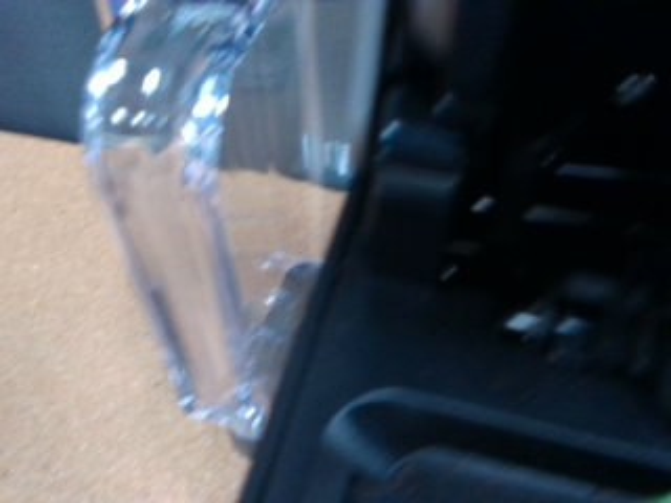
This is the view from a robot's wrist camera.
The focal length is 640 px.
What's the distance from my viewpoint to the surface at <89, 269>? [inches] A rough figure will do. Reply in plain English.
17 in or so.

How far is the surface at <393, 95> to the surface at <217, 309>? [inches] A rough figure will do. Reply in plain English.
4 in

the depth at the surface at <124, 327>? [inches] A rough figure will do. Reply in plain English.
That's 16 in.

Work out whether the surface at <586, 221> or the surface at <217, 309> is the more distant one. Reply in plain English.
The surface at <217, 309>, by depth.

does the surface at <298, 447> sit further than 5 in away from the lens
No

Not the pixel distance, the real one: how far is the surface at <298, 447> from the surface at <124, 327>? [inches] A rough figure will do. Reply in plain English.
Best guess: 14 in.

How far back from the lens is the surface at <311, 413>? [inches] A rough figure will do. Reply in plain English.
Around 3 in.

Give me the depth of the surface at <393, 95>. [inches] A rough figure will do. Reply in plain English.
The camera is 3 in from the surface at <393, 95>.

